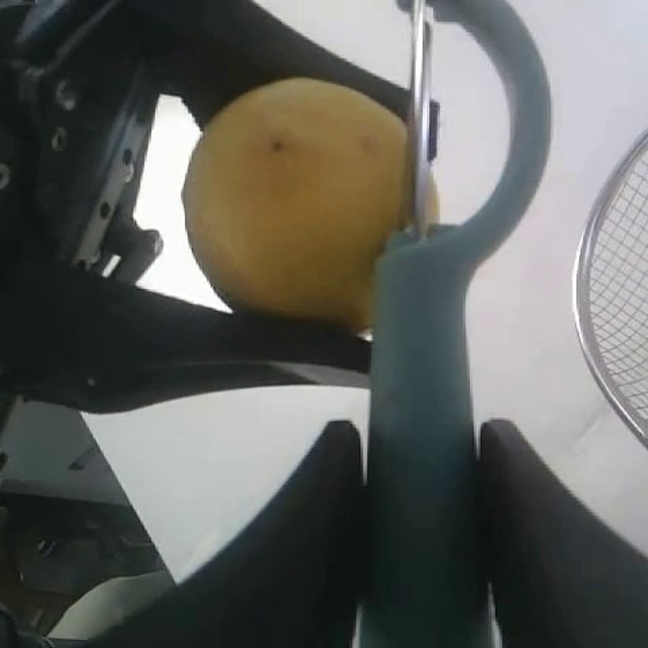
(1) Can I get the width of the lemon? Answer in cm. Digits only.
Solution: 4.3
(2) As seen in the photo, which lies farther from the camera: the peeler or the lemon?
Solution: lemon
(3) how far is the peeler seen at (423,446) from the lemon seen at (297,201) in real life
Answer in cm. Digits only.
Solution: 5.1
